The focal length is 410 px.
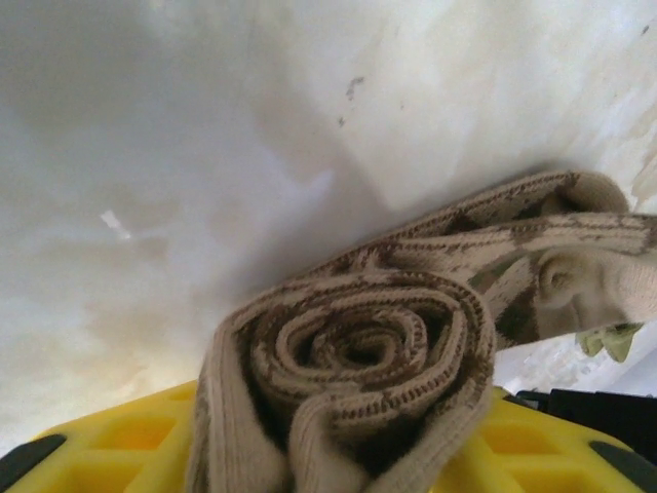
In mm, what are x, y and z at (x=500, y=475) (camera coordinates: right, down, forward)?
(25, 31, 56)

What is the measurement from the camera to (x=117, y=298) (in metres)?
0.069

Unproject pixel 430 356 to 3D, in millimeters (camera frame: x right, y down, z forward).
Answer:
(21, 20, 76)

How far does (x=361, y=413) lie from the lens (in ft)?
0.208

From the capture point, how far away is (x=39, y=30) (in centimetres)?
4.3

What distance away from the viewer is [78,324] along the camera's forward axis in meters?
0.068

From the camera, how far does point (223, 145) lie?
0.061 metres

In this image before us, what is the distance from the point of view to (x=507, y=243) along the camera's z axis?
96mm

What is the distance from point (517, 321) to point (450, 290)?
57 mm

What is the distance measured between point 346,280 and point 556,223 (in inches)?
2.17

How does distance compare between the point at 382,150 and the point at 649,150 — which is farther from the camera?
the point at 649,150

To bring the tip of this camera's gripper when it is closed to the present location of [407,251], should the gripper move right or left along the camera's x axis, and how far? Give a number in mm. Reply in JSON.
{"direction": "right", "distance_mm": 19}

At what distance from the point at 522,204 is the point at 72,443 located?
0.370ft

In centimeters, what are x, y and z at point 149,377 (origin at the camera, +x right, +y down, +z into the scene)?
(-3.7, 2.7, 8.6)

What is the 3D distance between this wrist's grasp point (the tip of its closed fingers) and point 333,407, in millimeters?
31

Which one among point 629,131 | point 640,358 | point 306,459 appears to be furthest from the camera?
point 640,358

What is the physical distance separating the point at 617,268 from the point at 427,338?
0.226 feet

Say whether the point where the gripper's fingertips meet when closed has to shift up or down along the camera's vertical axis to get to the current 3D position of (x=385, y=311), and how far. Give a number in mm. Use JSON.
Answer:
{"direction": "up", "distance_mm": 21}

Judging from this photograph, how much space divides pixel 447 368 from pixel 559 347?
240 mm

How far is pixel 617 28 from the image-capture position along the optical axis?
3.48 inches

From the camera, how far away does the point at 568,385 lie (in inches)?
15.46

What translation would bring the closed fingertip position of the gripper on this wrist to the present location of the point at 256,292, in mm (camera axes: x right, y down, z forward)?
(-15, -25, -9)

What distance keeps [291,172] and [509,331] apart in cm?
9.7

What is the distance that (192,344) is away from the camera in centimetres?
8.6

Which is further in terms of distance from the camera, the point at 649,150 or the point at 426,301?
the point at 649,150

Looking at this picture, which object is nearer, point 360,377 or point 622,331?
point 360,377

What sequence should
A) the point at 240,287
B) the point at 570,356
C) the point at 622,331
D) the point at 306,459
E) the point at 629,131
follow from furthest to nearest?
the point at 570,356 > the point at 622,331 > the point at 629,131 > the point at 240,287 > the point at 306,459
